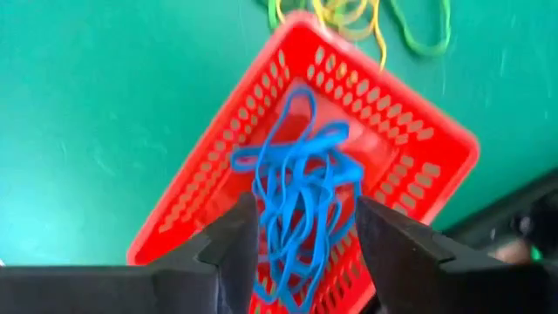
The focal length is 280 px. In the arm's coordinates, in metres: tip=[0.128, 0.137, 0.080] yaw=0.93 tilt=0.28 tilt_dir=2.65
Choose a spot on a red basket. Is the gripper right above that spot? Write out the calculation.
Red basket: pixel (200, 201)
Going straight down, the gripper lands at: (304, 180)
Gap right in the picture: about -0.066 m
Gap up in the picture: about -0.014 m
Picture right, in the arm's axes = (cos(yaw), sin(yaw)) = (cos(0.93), sin(0.93)) = (0.598, 0.802)
Picture up, in the arm's axes = (-sin(yaw), cos(yaw)) = (-0.802, 0.598)
Move = gap right * picture right + gap up * picture up = -0.066 * (0.598, 0.802) + (-0.014) * (-0.802, 0.598) = (-0.028, -0.061) m
New position = tip + move = (0.128, 0.137) + (-0.028, -0.061) = (0.100, 0.076) m
Distance to move = sqrt((-0.028)^2 + (-0.061)^2) = 0.067 m
Lined up (within 0.02 m)? 0.067 >= 0.02, so no
